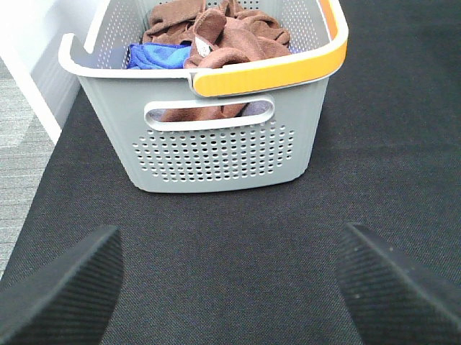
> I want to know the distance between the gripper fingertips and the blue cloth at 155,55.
436 millimetres
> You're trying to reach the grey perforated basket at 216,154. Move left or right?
Left
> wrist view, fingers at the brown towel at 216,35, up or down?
Up
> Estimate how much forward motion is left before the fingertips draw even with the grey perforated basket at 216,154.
259 millimetres
